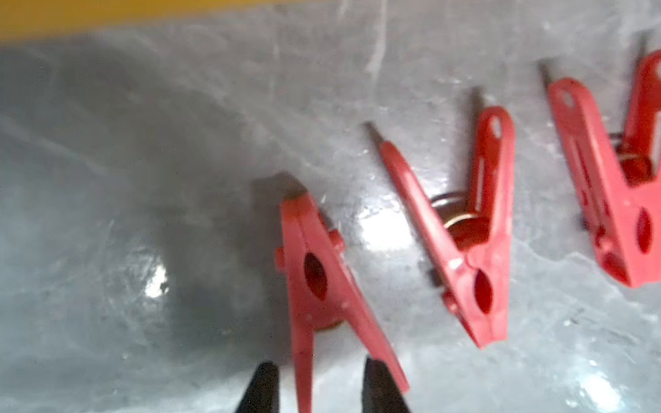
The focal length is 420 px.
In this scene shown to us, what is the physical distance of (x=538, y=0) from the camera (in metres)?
0.097

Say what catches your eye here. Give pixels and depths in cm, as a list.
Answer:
- end pin (313, 280): 10.2 cm

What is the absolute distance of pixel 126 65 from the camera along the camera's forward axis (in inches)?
3.51

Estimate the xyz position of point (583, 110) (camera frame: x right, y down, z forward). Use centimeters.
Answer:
(5.8, -2.1, 9.6)

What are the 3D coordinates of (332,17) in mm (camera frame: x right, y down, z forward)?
(0, -40, 92)

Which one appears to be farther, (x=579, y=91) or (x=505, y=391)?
(x=505, y=391)

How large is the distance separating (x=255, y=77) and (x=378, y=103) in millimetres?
30

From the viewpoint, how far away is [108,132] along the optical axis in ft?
0.306

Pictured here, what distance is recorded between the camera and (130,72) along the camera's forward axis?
90 millimetres

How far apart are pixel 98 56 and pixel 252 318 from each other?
6.9 cm

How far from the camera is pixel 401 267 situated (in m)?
0.114

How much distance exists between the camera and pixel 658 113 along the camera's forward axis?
0.104 metres

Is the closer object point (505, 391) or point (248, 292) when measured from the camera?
point (248, 292)

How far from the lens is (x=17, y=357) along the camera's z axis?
0.108 meters

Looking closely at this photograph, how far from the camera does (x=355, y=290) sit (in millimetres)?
103
